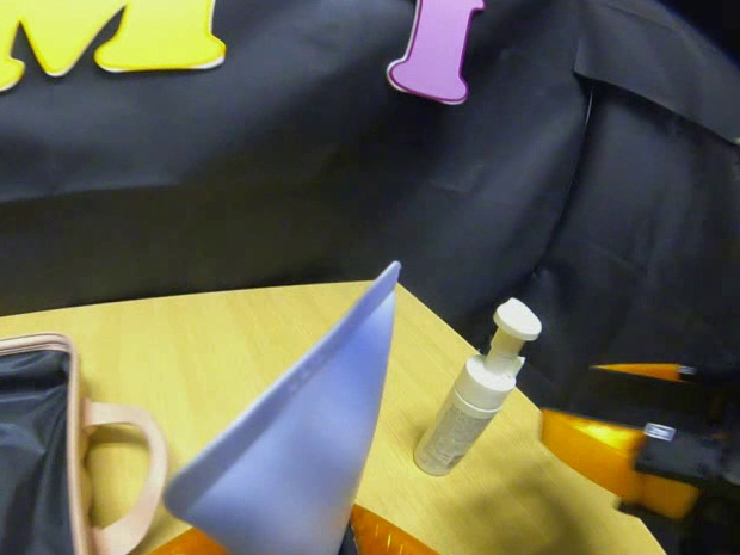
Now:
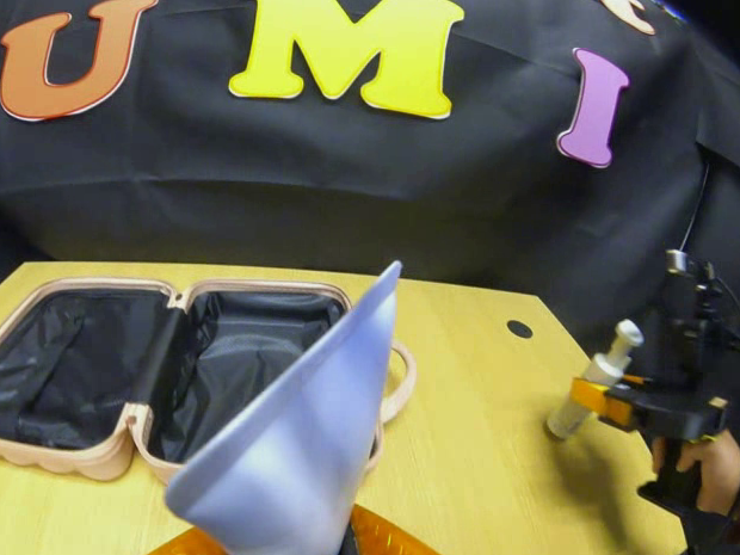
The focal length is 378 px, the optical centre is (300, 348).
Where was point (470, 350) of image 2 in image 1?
hidden
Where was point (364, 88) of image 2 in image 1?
[100, 52]
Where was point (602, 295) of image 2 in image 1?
[476, 266]
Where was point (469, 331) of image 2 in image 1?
[292, 345]
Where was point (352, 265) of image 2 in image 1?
[130, 289]
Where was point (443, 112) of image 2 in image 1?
[213, 58]
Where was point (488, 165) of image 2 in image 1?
[287, 116]
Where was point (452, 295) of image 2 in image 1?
[270, 304]
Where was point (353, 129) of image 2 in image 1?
[89, 107]
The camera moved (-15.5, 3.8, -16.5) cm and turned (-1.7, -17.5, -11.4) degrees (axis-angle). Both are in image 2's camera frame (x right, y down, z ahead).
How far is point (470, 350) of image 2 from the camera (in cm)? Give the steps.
In image 1: hidden, so can't triangulate
Estimated depth ≈ 54.0 cm
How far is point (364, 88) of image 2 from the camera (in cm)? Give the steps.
In image 1: (100, 52)
Lens distortion: too large to triangulate
Estimated depth ≈ 42.3 cm
